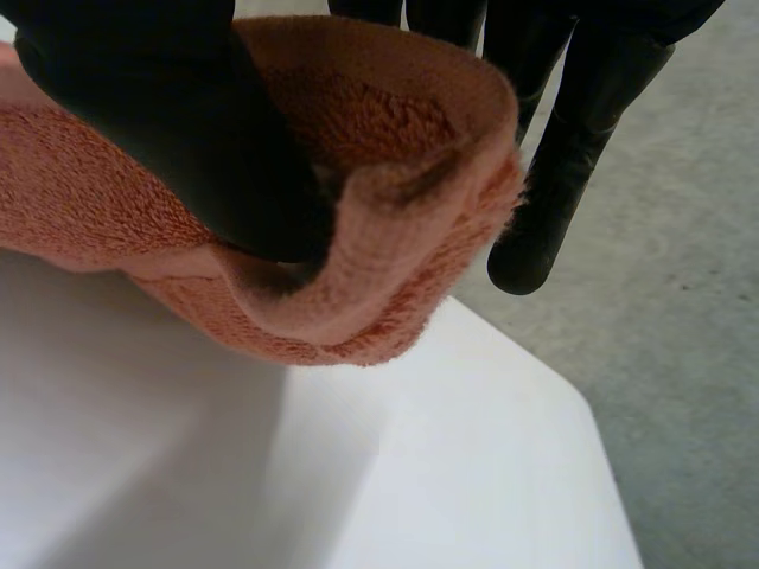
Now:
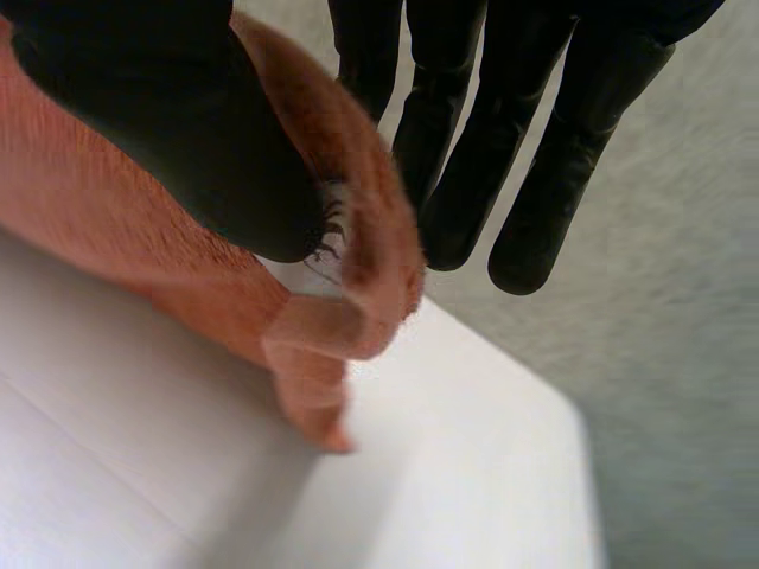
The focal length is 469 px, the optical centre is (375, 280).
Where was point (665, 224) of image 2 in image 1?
[681, 207]
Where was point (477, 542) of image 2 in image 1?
[525, 538]
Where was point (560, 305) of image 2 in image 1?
[569, 290]
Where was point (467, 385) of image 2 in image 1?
[483, 372]
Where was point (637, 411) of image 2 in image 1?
[642, 399]
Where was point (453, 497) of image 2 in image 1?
[493, 489]
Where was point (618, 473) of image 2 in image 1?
[620, 462]
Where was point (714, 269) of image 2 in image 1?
[727, 254]
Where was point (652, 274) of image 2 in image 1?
[665, 258]
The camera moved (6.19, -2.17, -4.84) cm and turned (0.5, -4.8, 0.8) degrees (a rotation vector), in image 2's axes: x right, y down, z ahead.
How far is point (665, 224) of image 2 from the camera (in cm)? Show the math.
Same point in image 1: (681, 207)
Lens distortion: small
Without the rotation = (681, 207) rotated by (-0.5, 4.8, -0.8) degrees = (739, 202)
Parallax in x = 739 - 665 = 74 px
Pixels from centre = 739 - 375 = 364 px
Depth = (focal length * move right - pixels from centre * move ahead) / parallax = (469 * 6.19 - 364 * (-4.84)) / 74 = (2903.11 - (-1761.76)) / 74 = 4664.87 / 74 = 63.0 cm
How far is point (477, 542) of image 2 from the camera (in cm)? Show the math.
Same point in image 1: (525, 538)
Lens distortion: small
Without the rotation = (525, 538) rotated by (-0.5, 4.8, -0.8) degrees = (574, 549)
Parallax in x = 574 - 477 = 97 px
Pixels from centre = 574 - 375 = 199 px
Depth = (focal length * move right - pixels from centre * move ahead) / parallax = (469 * 6.19 - 199 * (-4.84)) / 97 = (2903.11 - (-963.16)) / 97 = 3866.27 / 97 = 39.9 cm
